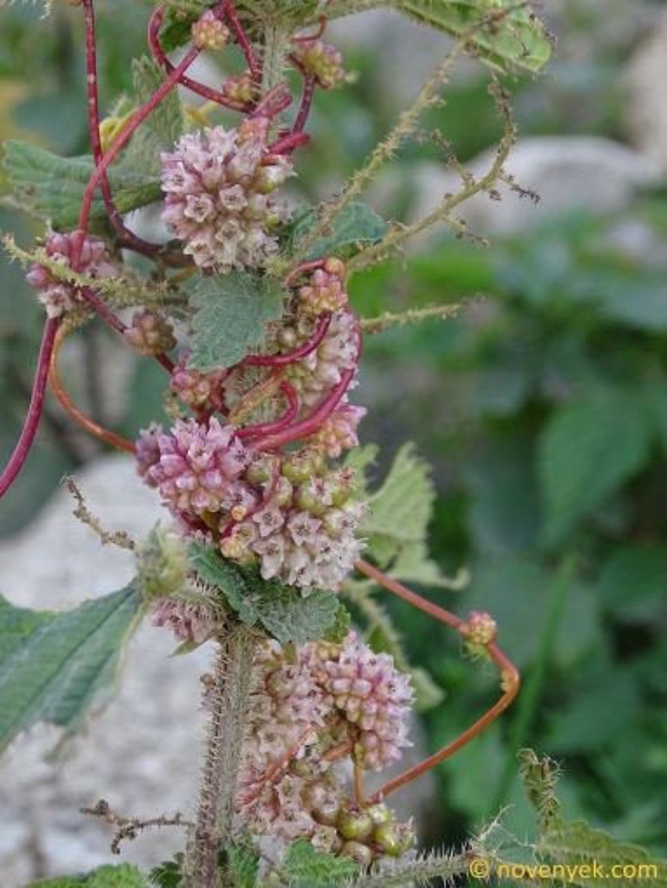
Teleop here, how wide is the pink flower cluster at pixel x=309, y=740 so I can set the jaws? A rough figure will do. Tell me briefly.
Looks like 2 cm.
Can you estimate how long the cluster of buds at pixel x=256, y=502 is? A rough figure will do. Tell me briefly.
Somewhere around 3 cm.
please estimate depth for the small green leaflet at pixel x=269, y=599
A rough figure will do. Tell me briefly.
26 cm, roughly.
